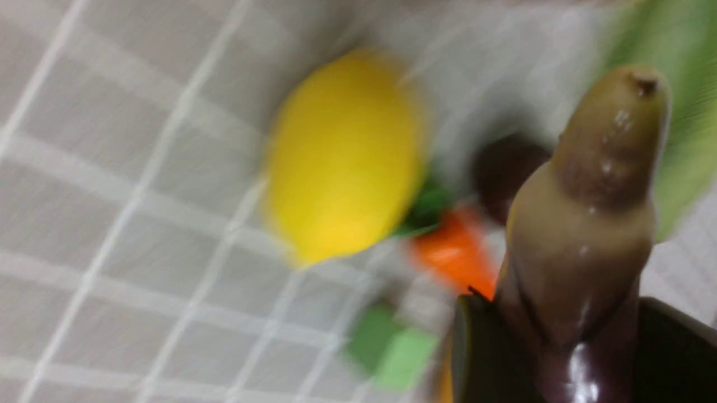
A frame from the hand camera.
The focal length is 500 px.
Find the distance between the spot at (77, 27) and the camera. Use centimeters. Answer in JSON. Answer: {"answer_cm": 17.3}
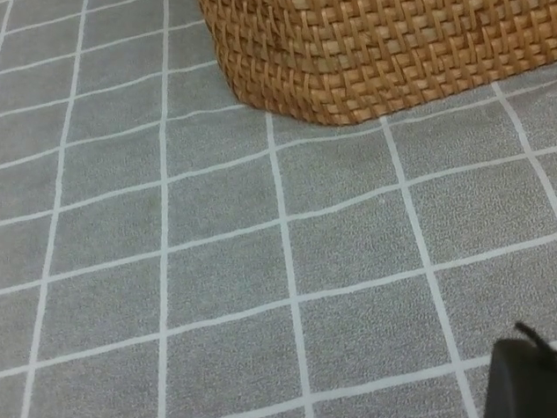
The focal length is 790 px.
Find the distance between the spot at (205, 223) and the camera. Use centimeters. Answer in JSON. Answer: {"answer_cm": 31.5}
